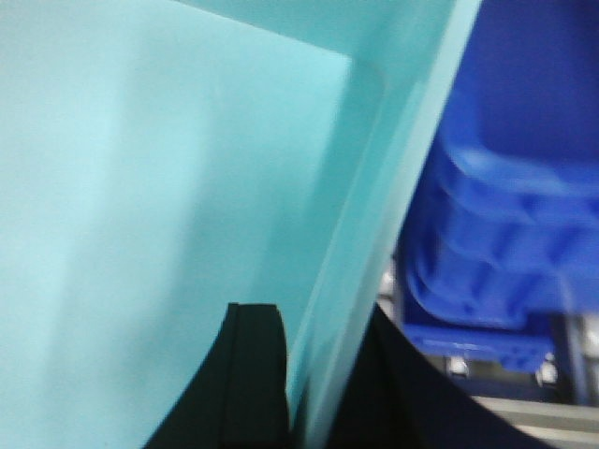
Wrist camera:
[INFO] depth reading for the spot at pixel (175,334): 0.193 m
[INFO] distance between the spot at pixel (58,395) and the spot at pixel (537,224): 0.218 m
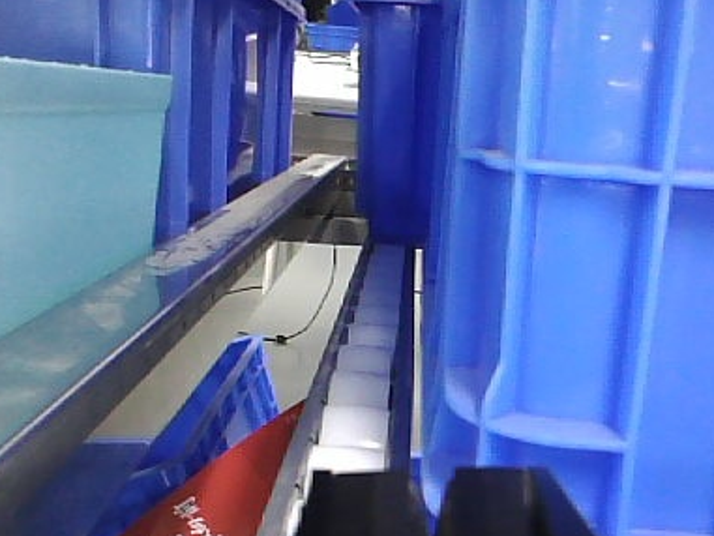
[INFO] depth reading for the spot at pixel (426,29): 0.623 m
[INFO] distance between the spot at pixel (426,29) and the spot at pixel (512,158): 0.451 m
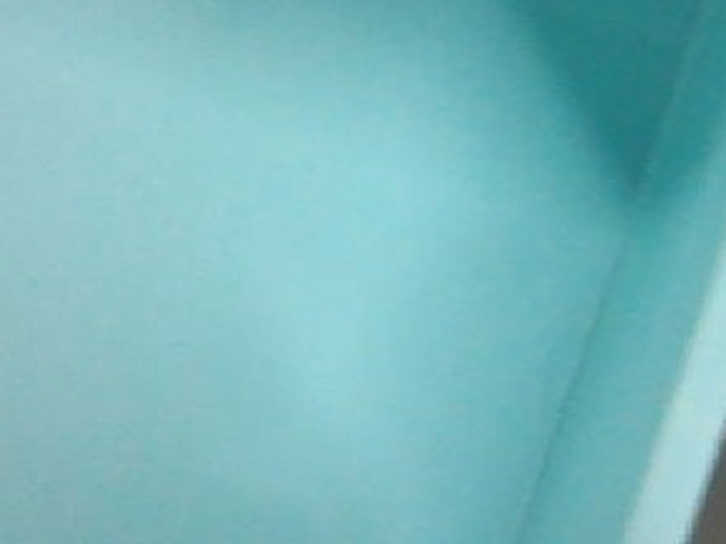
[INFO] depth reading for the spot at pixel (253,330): 0.179 m
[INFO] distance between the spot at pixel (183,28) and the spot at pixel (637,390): 0.098 m
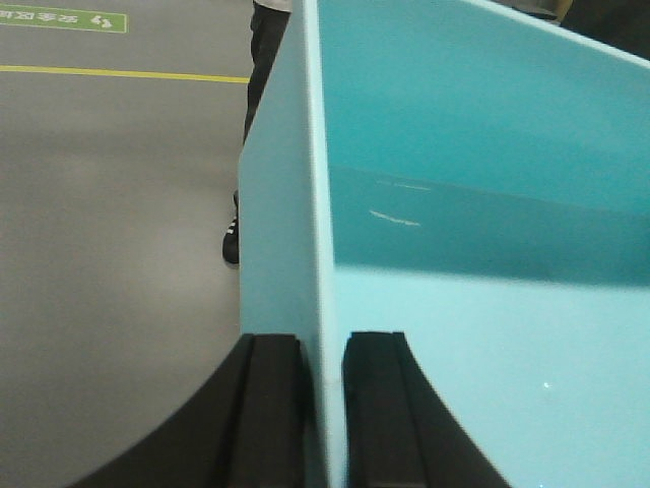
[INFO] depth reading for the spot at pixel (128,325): 1.365 m
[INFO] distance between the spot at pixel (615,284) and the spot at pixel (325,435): 0.262 m
